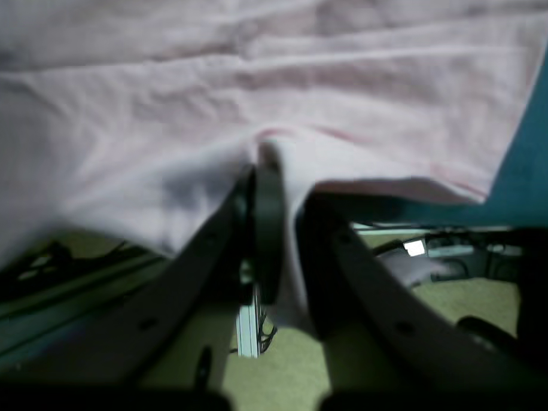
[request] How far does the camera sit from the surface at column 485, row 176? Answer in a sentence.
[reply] The camera sees the surface at column 485, row 176 at a depth of 13.8 centimetres.
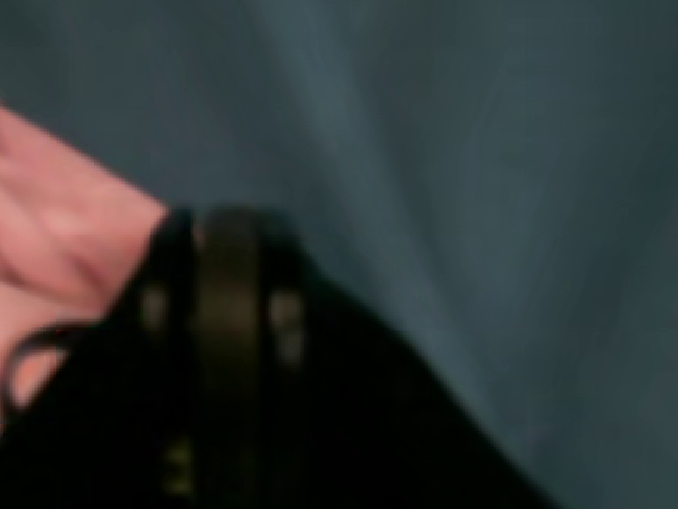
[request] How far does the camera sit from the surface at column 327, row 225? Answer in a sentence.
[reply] The camera sees the surface at column 327, row 225 at a depth of 14.8 centimetres.
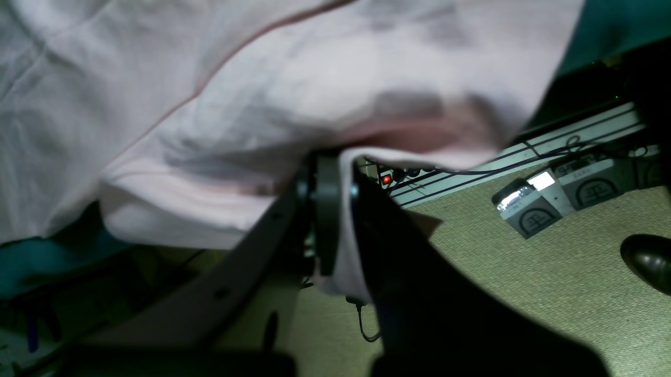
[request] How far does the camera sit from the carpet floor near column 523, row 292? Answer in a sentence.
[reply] The camera sees the carpet floor near column 523, row 292 at a depth of 75.2 centimetres.
